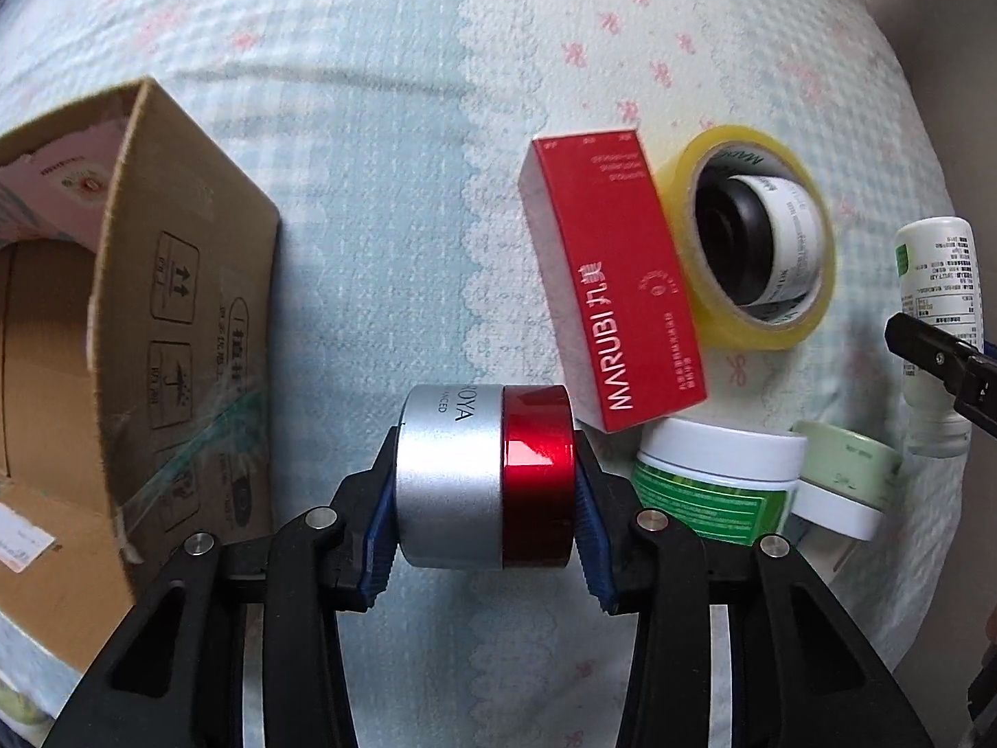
Q1. i need the depth for the shiny red-and-silver cylindrical jar
Measure in cm. No need to be exact. Reply in plain English.
A1. The shiny red-and-silver cylindrical jar appears at a camera distance of 9 centimeters.

Q2. gripper aperture needed for the shiny red-and-silver cylindrical jar (cm)? No need to be exact. Reply in plain English.
A2. Side to side, the width of the shiny red-and-silver cylindrical jar is about 4 centimeters.

